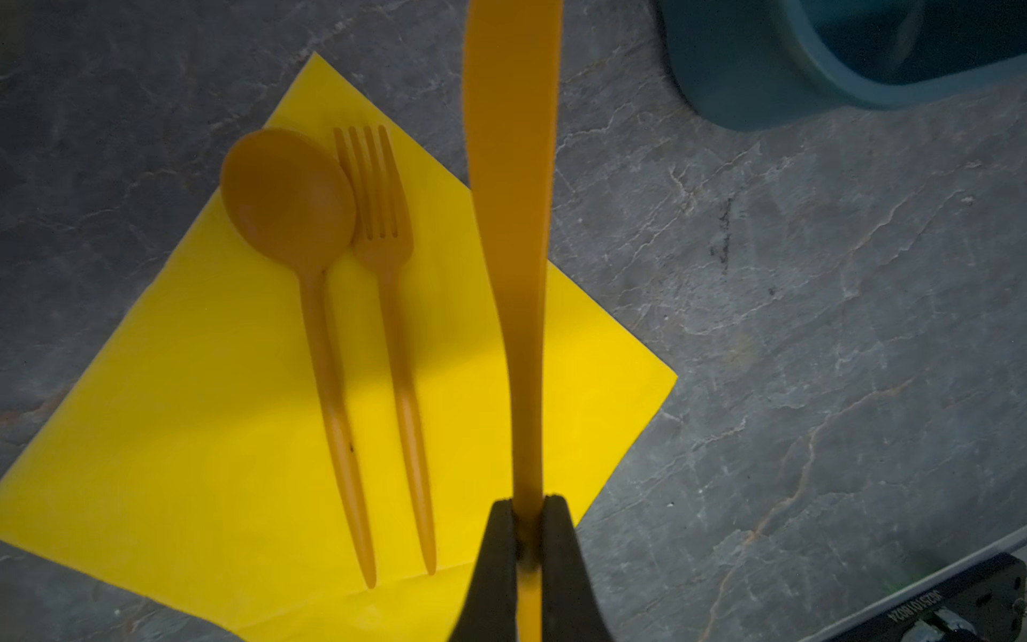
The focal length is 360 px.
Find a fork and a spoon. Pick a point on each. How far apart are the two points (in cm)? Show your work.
Fork: at (383, 239), depth ≈ 14.4 cm
Spoon: at (286, 192), depth ≈ 12.5 cm
Difference across the image ≈ 2.9 cm
Depth difference = 14.4 - 12.5 = 1.9 cm
Total distance = √(difference across the image² + depth difference²) = √(2.9² + 1.9²) = 3.5 cm
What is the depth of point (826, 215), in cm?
19.3
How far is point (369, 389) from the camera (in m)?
0.153
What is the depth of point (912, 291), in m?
0.214
